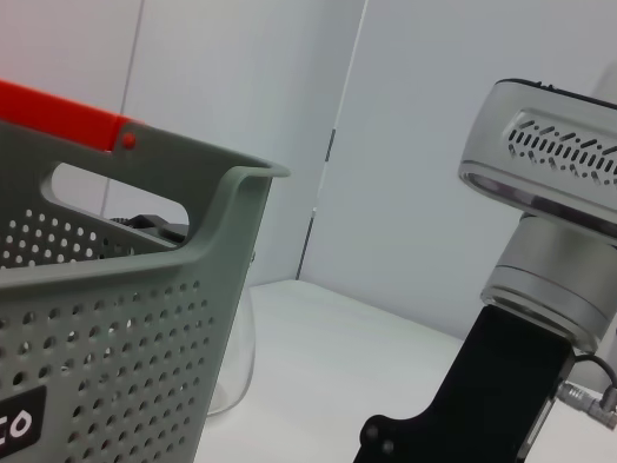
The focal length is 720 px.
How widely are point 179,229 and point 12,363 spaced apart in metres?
0.285

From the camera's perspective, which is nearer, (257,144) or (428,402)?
(428,402)

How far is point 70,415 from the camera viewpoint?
26.1 centimetres

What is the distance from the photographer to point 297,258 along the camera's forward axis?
0.957 metres

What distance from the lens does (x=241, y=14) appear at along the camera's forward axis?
2.310 ft

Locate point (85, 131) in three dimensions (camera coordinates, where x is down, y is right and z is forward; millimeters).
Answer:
(-61, -137, 441)

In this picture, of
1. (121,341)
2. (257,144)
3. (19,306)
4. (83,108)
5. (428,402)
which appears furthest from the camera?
(257,144)

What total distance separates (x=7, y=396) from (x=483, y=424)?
184mm

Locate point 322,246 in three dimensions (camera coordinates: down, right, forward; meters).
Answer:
(0.021, 0.018, 0.957)

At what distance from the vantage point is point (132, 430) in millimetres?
302

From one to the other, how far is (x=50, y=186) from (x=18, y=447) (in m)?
0.249

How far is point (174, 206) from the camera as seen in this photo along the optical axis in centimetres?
70.7

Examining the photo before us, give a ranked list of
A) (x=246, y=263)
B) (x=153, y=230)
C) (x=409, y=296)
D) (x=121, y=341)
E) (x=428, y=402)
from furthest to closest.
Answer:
1. (x=409, y=296)
2. (x=428, y=402)
3. (x=153, y=230)
4. (x=246, y=263)
5. (x=121, y=341)

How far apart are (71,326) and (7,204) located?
246mm

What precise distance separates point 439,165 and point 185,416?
61.6cm

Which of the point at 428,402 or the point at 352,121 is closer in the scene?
the point at 428,402

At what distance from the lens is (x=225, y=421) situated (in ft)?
1.686

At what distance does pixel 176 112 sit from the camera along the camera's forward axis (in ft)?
2.172

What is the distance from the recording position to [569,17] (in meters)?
0.826

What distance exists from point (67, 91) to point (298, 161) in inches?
14.79

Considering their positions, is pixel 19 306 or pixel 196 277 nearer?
pixel 19 306

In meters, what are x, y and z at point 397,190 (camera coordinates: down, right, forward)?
(-0.053, 0.113, 0.913)

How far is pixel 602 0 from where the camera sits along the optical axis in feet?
2.662
